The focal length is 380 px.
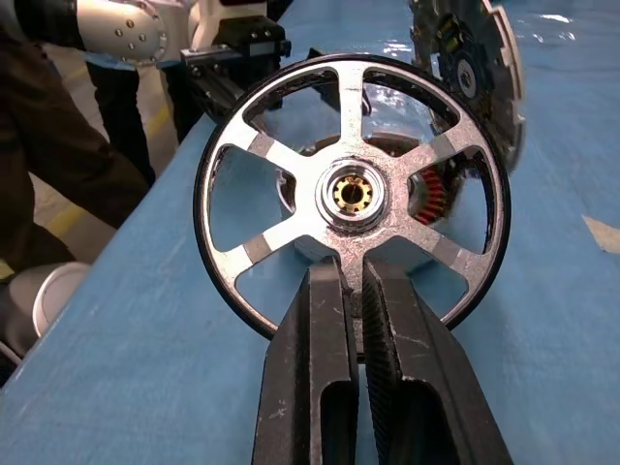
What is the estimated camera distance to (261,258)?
98mm

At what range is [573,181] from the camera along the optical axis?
22.5cm

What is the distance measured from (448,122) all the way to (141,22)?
282 mm

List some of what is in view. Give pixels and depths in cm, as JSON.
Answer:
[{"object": "rotor", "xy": [353, 194], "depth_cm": 10.0}]

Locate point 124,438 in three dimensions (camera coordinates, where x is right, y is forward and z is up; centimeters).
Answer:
(-6.7, 14.1, -7.6)

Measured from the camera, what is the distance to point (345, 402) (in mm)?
60

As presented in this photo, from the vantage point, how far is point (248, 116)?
0.10m

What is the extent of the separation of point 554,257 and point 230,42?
225mm

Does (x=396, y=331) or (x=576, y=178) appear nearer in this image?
(x=396, y=331)

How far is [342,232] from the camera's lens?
98 mm

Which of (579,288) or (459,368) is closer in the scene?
(459,368)

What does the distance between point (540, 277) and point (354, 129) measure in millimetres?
134

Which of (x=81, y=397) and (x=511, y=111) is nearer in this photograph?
(x=511, y=111)

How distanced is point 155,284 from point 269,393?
0.15 meters

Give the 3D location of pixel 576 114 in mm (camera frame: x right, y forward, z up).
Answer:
(197, 276, 87)

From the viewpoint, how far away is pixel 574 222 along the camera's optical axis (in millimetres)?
203

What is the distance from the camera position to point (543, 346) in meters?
0.15

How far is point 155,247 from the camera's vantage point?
0.698 ft
